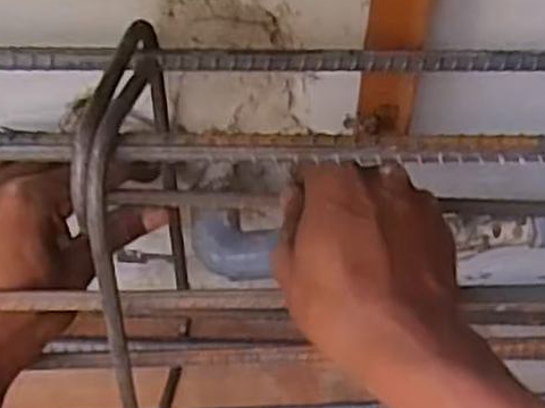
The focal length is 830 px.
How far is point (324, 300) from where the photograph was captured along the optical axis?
34.9cm

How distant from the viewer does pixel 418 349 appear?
319 millimetres

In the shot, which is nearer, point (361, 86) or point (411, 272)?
point (411, 272)

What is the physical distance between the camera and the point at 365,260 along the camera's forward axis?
0.348 m

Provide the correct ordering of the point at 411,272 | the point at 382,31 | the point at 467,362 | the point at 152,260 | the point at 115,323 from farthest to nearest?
the point at 152,260, the point at 382,31, the point at 115,323, the point at 411,272, the point at 467,362

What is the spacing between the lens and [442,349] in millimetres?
317

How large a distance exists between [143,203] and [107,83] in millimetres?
115

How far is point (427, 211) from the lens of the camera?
1.244 feet

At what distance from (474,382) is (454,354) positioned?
15 millimetres

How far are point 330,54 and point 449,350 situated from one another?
0.703ft

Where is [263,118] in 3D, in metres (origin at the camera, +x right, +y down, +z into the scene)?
(-0.004, -0.050, 0.498)

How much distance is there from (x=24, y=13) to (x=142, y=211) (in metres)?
0.117

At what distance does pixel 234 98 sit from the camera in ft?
1.610

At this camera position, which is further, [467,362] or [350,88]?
[350,88]

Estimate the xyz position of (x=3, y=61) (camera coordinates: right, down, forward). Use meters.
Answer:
(-0.123, -0.066, 0.410)

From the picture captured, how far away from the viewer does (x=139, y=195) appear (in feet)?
1.525

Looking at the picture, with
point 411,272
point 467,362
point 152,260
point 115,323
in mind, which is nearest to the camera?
point 467,362

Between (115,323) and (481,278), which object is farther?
(481,278)

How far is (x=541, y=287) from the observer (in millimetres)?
617

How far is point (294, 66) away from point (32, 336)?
200 millimetres

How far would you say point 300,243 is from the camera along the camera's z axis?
0.368 m

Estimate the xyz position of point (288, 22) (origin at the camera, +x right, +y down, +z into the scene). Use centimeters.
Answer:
(1.0, -9.8, 45.4)

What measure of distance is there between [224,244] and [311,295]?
0.132m
